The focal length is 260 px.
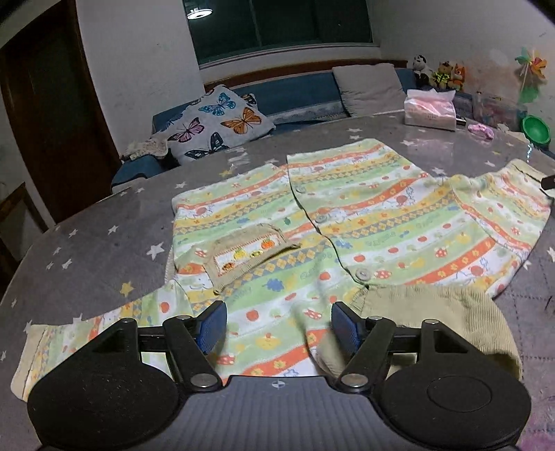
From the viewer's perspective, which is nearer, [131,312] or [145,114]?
[131,312]

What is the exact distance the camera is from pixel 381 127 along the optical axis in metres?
0.482

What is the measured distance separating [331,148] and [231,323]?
351 mm

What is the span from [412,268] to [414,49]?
9.184ft

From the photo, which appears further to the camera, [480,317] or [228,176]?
[228,176]

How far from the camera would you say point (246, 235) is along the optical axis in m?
0.263

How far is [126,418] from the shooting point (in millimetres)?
40

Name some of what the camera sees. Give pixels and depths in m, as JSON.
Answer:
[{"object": "beige pocket", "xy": [250, 253], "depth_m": 0.242}, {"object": "grey star-patterned table", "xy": [104, 222], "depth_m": 0.379}, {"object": "butterfly pillow", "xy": [215, 125], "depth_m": 1.345}]

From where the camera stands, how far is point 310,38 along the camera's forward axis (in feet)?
6.894

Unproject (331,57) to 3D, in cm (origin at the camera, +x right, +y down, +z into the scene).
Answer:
(52.4, -190.6, 210.4)

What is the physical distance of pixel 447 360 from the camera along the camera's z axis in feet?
0.199

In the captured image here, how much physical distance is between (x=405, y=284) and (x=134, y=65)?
6.698 ft

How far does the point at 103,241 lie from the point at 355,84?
1.958m

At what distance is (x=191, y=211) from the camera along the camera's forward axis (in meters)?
0.313

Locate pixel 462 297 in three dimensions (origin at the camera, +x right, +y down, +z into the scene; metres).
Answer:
(0.125, 0.036, 0.142)

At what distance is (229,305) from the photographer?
0.189 m

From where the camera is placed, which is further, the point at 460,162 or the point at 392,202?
the point at 460,162

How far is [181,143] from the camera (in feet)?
4.269
